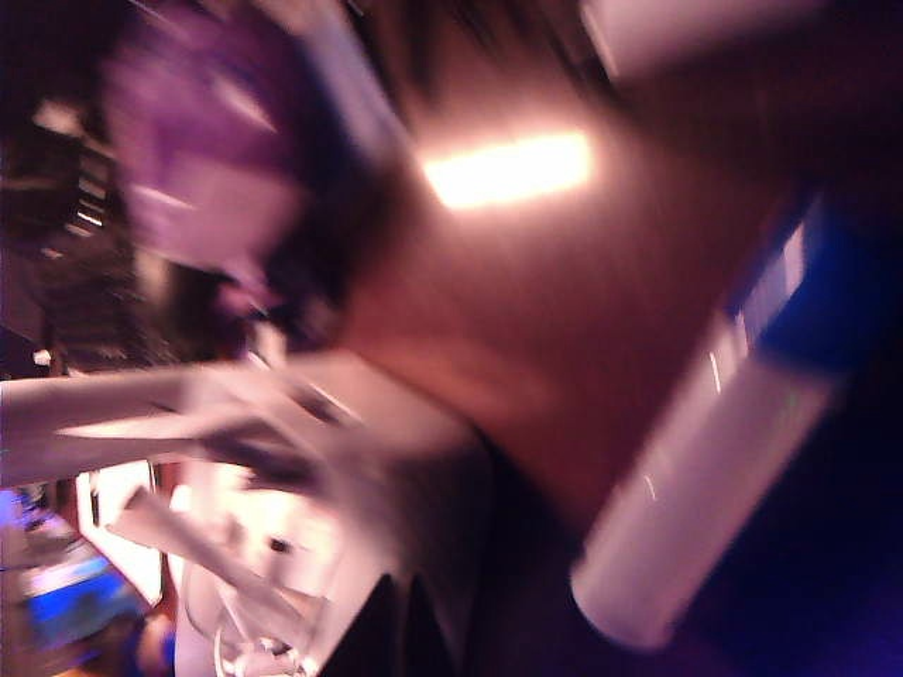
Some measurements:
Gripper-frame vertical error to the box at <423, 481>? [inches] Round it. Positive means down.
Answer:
4
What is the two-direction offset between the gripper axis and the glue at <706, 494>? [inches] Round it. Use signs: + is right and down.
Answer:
3, 2
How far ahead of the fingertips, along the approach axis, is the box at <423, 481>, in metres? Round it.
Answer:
0.13
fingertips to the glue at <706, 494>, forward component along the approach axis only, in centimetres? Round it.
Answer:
7
